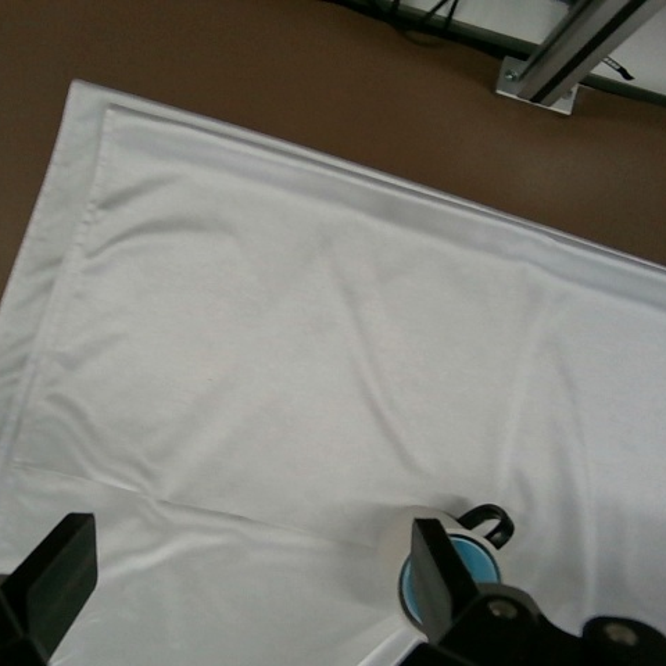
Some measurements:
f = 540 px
Is the fingertip distance to the black loop handle shorter than 7 in?
No.
